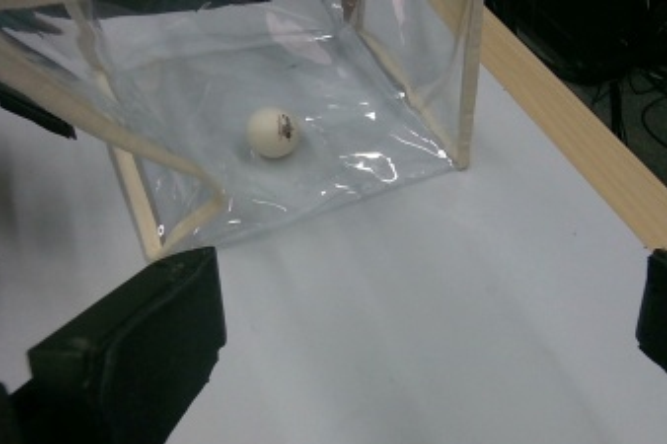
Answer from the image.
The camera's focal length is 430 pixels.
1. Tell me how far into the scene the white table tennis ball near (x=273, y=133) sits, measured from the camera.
0.325 meters
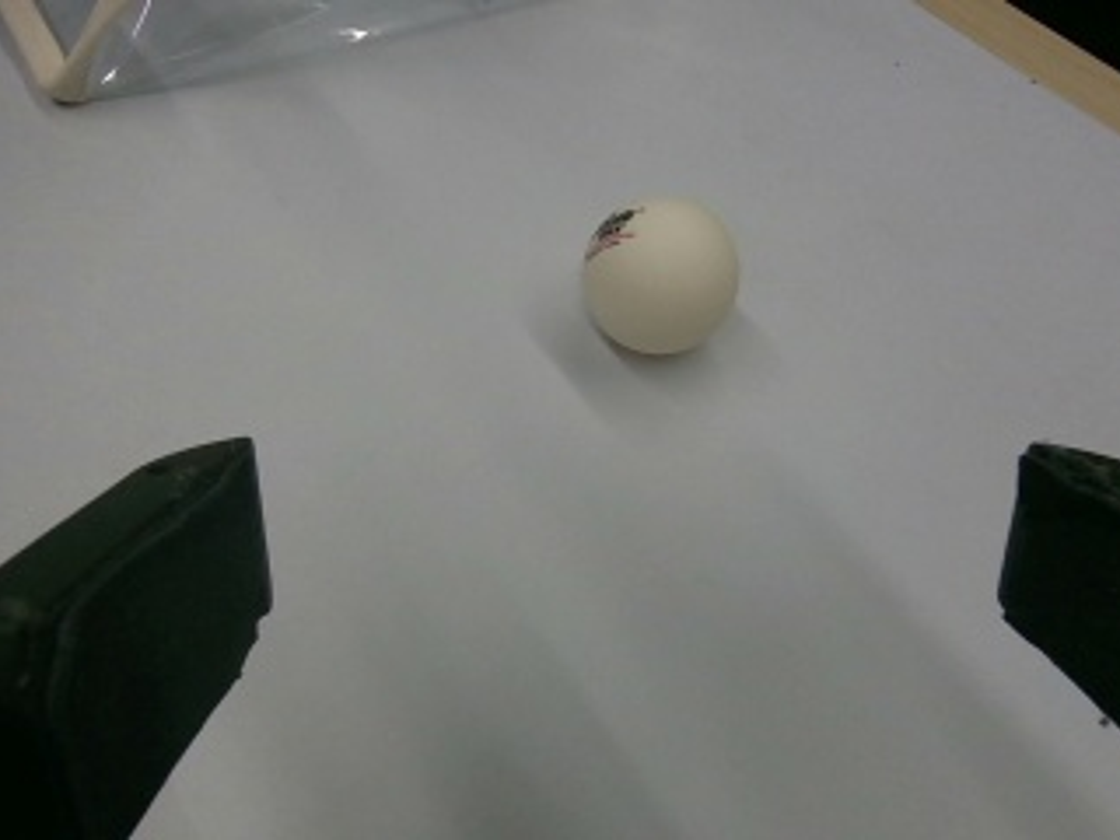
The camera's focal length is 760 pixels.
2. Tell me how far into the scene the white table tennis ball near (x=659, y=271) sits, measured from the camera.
0.178 meters
